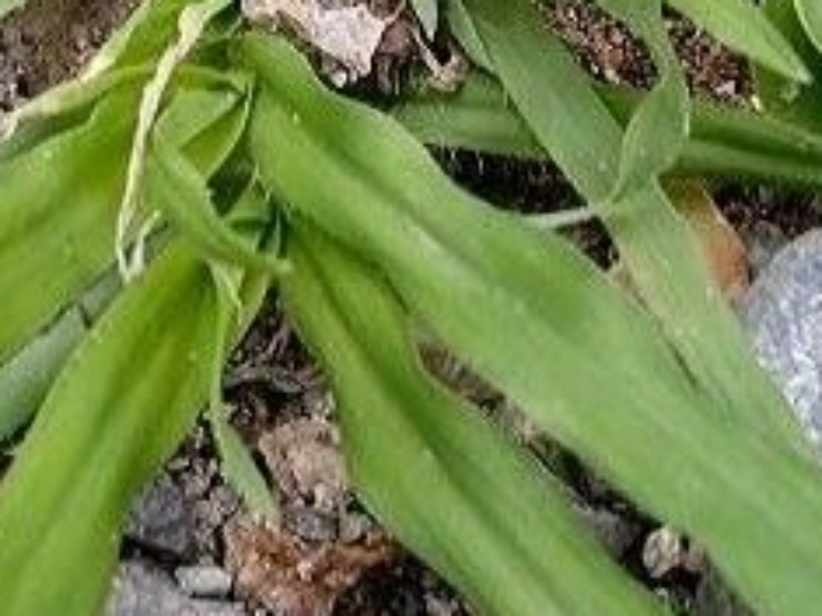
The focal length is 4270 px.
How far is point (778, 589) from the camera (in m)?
0.40
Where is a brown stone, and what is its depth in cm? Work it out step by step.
Location: (302, 575)
Endpoints: (229, 561), (386, 568)
Apparent span = sqrt((386 - 229)^2 + (568 - 561)^2) = 157 px
Real span ≈ 1.7 cm
Distance from the camera = focal length * real span / apparent span = 4270 * 1.7 / 157 = 46.2 cm
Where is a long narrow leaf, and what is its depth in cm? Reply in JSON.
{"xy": [627, 414], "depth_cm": 41.1}
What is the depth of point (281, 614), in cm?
44.6
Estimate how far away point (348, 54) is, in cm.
46.5
